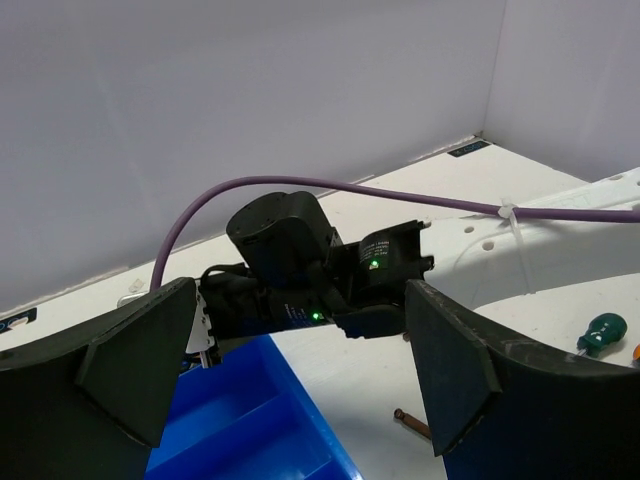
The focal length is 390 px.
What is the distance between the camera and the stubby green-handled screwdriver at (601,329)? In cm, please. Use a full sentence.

The camera is separated from the stubby green-handled screwdriver at (601,329) by 46.0 centimetres.

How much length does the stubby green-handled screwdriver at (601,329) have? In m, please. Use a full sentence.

The estimated length of the stubby green-handled screwdriver at (601,329) is 0.063 metres.

